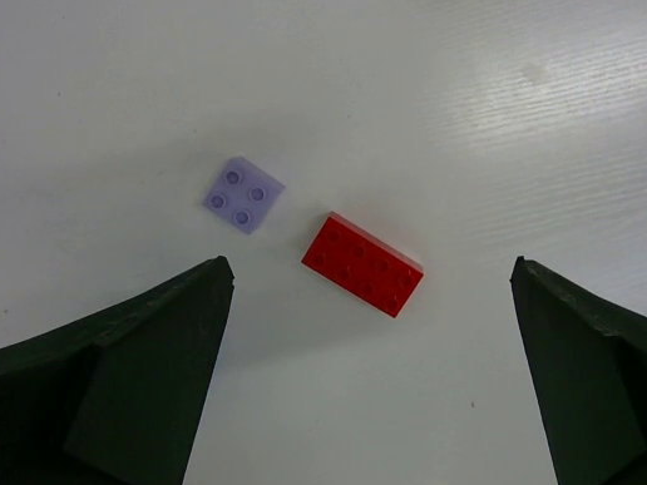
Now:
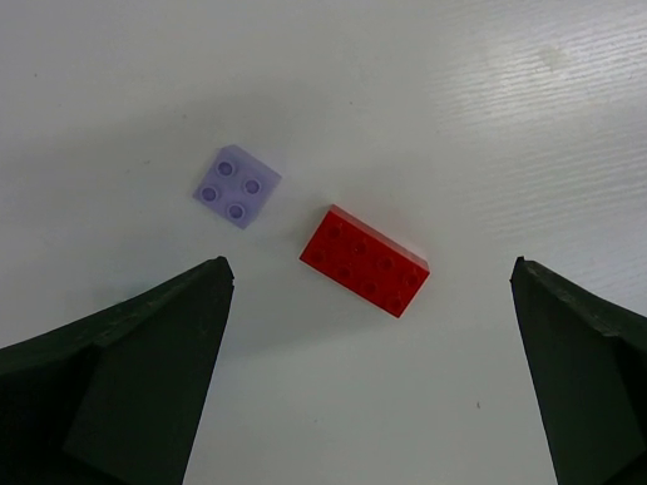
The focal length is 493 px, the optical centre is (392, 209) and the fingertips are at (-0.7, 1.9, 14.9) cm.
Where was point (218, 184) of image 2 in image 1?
[225, 192]
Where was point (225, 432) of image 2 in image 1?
[226, 437]
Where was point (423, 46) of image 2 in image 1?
[414, 65]
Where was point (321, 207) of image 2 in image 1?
[321, 214]
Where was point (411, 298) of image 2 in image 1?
[407, 299]
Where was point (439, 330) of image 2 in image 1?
[434, 330]
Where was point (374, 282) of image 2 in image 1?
[371, 283]
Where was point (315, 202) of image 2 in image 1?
[316, 209]
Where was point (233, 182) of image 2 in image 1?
[240, 190]
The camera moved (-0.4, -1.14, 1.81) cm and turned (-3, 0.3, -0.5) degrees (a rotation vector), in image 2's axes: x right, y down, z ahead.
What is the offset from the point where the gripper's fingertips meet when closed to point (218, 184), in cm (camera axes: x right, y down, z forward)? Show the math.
Same point in image 1: (225, 192)
Lens distortion: small
Without the rotation = (225, 192) rotated by (3, -0.3, 0.5) degrees = (222, 165)
Parallax in y = 165 − 184 = -19 px
Pixels from centre = 165 − 209 = -44 px
Depth = (focal length × move down − pixels from centre × move ahead) ÷ parallax = (493 × (-1.14) − (-44) × 1.81) ÷ (-19) = (-562.02 − (-79.64)) ÷ (-19) = -482.38 ÷ (-19) = 25.4 cm
Right of the camera = (x − centre x) × depth ÷ focal length = (218 − 392) × 25.4 ÷ 493 = -9.0 cm
Down from the camera = (y − centre y) × depth ÷ focal length = (184 − 209) × 25.4 ÷ 493 = -1.3 cm
Offset = (right, down, depth) − fingertips = (-9.0, -1.3, 25.4) − (-0.7, 1.9, 14.9) = (-8.3, -3.2, 10.5) cm
Between the fingers? no
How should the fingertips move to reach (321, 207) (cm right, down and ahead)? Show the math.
Same point in image 1: (321, 214)
Lens distortion: small
Without the rotation = (321, 214) rotated by (3, -0.3, 0.5) degrees = (318, 188)
Parallax in y = 188 − 207 = -19 px
Pixels from centre = 188 − 209 = -21 px
Depth = (focal length × move down − pixels from centre × move ahead) ÷ parallax = (493 × (-1.14) − (-21) × 1.81) ÷ (-19) = (-562.02 − (-38.01)) ÷ (-19) = -524.01 ÷ (-19) = 27.6 cm
Right of the camera = (x − centre x) × depth ÷ focal length = (321 − 392) × 27.6 ÷ 493 = -4.0 cm
Down from the camera = (y − centre y) × depth ÷ focal length = (207 − 209) × 27.6 ÷ 493 = -0.1 cm
Offset = (right, down, depth) − fingertips = (-4.0, -0.1, 27.6) − (-0.7, 1.9, 14.9) = (-3.3, -2.0, 12.7) cm
Between the fingers? no
